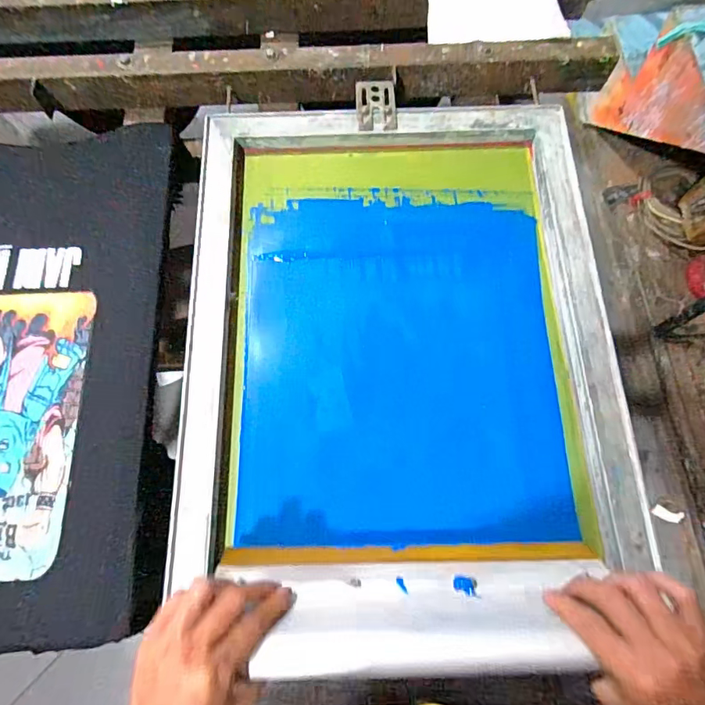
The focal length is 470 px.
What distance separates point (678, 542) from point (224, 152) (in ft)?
5.038

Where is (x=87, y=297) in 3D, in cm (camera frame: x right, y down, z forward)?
(-31.9, -6.6, 56.1)

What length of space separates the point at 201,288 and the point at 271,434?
186 millimetres

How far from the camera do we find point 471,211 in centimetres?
60.5

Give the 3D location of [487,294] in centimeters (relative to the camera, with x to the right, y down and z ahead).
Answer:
(16.3, -7.0, 56.4)

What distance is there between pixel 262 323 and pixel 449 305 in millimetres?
225

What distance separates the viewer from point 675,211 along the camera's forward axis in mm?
1468

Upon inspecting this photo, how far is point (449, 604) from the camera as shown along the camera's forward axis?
0.381 metres

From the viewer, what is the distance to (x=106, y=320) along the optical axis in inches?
21.98

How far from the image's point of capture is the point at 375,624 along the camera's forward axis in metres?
0.366

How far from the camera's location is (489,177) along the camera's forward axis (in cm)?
64.6

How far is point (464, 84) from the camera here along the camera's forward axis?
646 millimetres

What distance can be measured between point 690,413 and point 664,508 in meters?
0.286

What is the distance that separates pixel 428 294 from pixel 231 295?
235 millimetres

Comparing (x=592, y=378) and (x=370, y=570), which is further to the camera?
(x=592, y=378)

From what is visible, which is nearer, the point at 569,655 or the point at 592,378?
the point at 569,655

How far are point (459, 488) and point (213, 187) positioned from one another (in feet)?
1.517

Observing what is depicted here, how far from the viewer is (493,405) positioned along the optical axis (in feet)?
1.731

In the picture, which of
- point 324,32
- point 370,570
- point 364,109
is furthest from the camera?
point 324,32

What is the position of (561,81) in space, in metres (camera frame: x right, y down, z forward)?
(0.294, -0.380, 0.654)

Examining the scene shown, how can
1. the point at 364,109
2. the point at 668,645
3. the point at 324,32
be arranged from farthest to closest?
1. the point at 324,32
2. the point at 364,109
3. the point at 668,645

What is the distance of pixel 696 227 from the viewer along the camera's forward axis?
1.418 meters

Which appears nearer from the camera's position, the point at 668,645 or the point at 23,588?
the point at 668,645
